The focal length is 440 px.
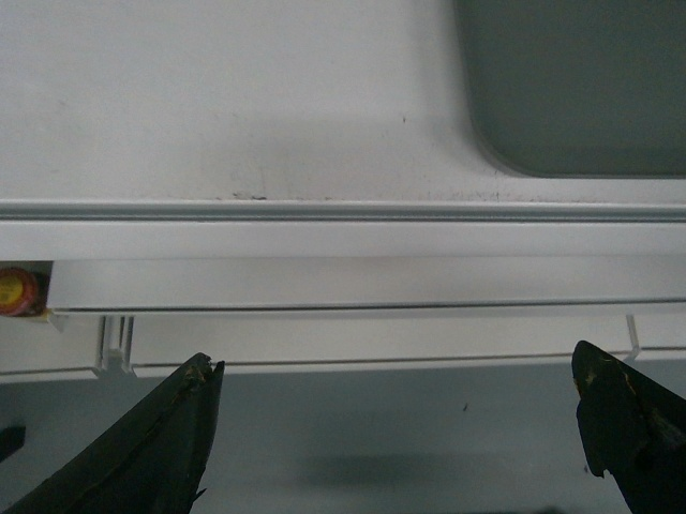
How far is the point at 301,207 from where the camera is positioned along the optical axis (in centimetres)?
20.9

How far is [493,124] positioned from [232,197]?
0.451 ft

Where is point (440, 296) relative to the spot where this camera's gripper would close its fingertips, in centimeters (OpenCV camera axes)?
(9.9, 1.6, 43.4)

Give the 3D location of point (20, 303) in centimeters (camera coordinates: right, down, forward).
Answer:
(-45.0, 5.3, 58.2)

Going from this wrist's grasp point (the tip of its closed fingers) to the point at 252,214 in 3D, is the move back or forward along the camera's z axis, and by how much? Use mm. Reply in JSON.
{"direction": "forward", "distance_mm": 110}

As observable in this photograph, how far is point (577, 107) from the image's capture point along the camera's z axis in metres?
0.23

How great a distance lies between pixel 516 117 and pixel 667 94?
9.0 cm

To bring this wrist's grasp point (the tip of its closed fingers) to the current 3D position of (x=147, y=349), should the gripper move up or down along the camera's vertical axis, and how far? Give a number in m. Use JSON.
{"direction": "down", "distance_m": 0.116}

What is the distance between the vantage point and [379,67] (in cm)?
23.3

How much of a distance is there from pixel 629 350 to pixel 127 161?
0.82 metres

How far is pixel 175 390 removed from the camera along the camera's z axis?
0.08 meters

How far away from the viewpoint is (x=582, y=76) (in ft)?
0.77

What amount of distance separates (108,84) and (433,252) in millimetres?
188

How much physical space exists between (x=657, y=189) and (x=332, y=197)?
6.69 inches

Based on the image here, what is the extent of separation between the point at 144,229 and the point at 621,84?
0.26 metres

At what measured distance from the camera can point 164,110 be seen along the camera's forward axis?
0.22m

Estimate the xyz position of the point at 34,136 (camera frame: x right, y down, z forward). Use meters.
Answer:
(-0.156, -0.063, 0.210)

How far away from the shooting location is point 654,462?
0.07 meters

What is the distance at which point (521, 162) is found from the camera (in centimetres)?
21.7

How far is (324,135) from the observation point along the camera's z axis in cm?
22.0

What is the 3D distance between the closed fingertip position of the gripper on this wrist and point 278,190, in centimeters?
13.3

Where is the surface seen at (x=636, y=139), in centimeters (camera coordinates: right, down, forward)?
(15.0, -6.6, 22.6)
